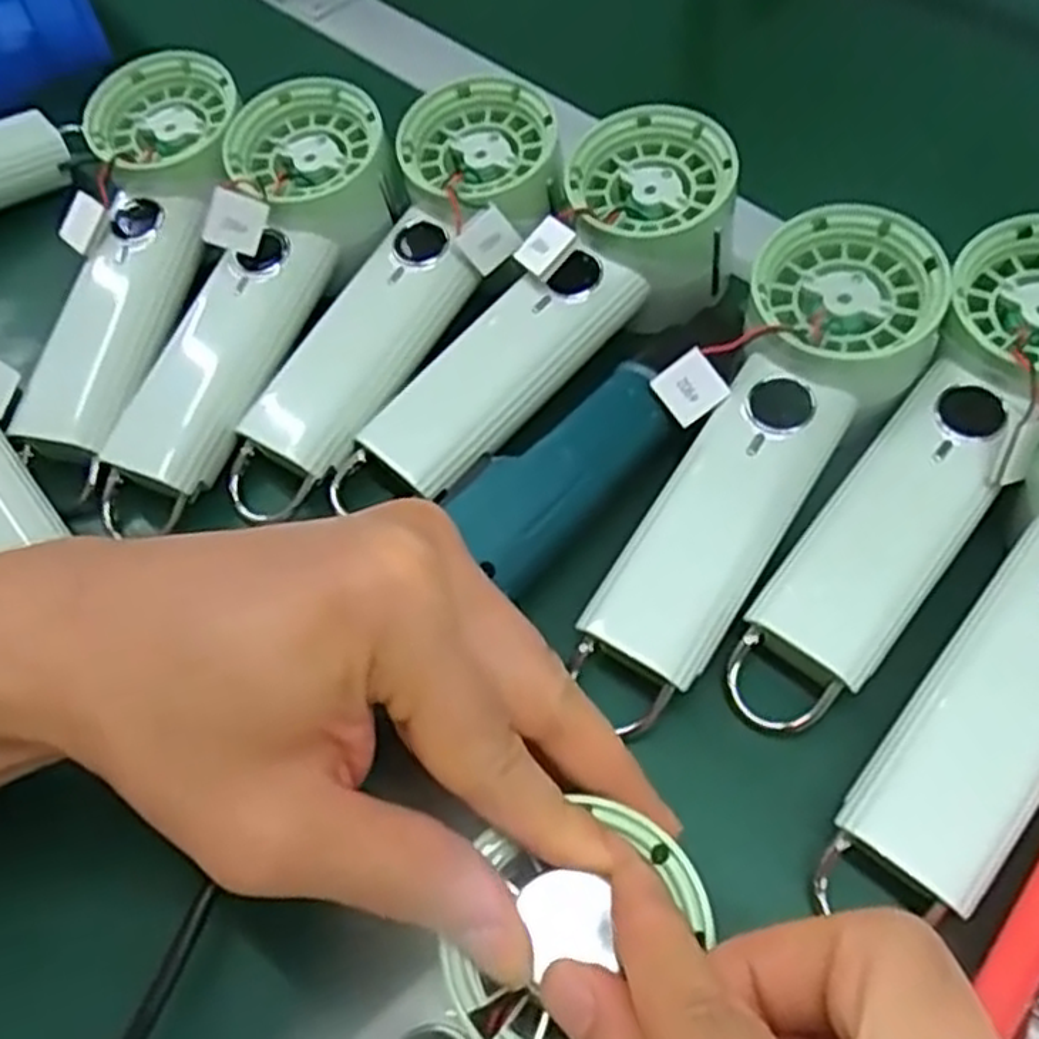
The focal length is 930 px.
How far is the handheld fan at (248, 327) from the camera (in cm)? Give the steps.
Edge pixels: (345, 80), (167, 533)
True span ≈ 18.4 cm
Apparent span = sqrt((345 - 167)^2 + (533 - 80)^2) = 487 px
Distance from the camera = focal length * true span / apparent span = 930 * 18.4 / 487 = 35.1 cm
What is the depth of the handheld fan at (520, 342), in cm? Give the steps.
Edge pixels: (716, 120), (428, 499)
True span ≈ 17.9 cm
Apparent span = sqrt((716 - 428)^2 + (499 - 120)^2) = 476 px
Distance from the camera = focal length * true span / apparent span = 930 * 17.9 / 476 = 35.0 cm
